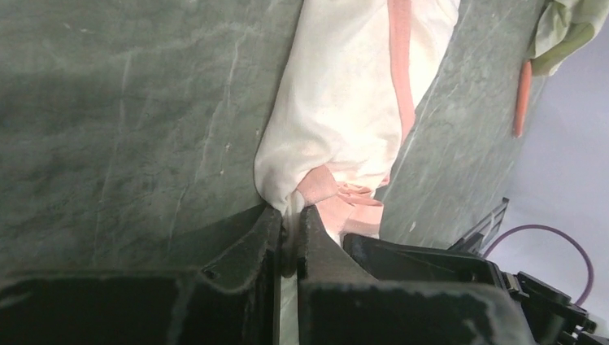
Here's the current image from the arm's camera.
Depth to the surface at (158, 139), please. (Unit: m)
About 0.103 metres from the camera.
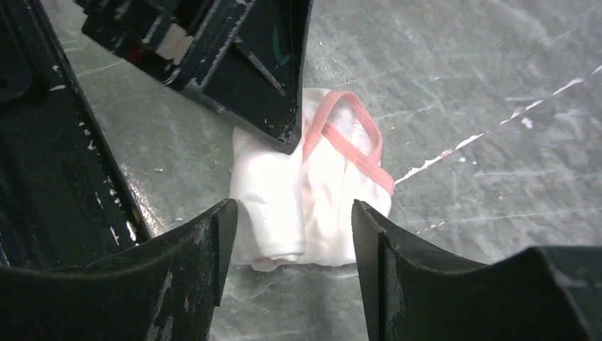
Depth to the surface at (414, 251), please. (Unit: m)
About 0.082 metres from the camera.
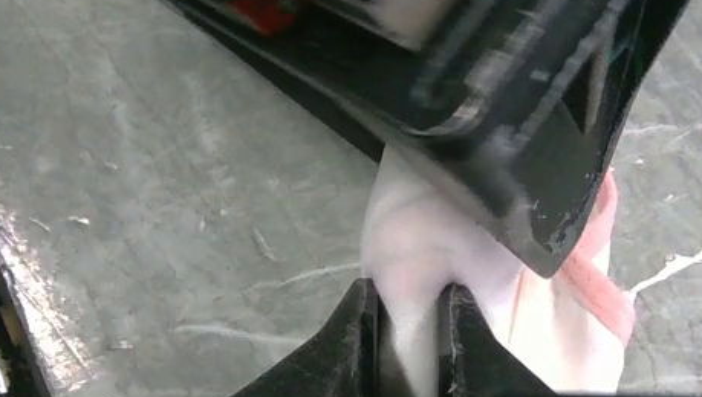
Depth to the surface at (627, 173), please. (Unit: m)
About 0.180 metres from the camera.
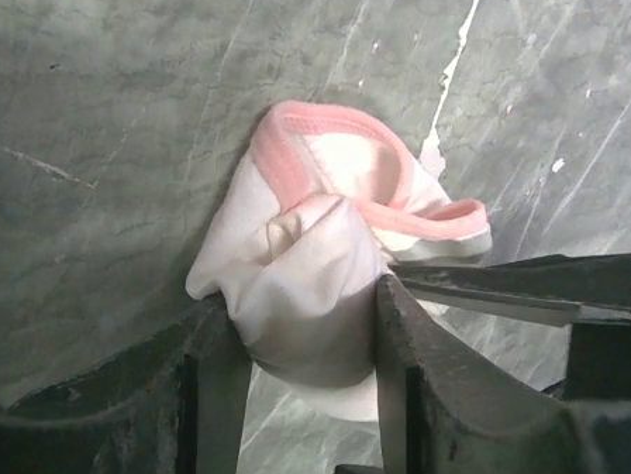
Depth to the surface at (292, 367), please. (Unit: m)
About 0.136 metres from the camera.
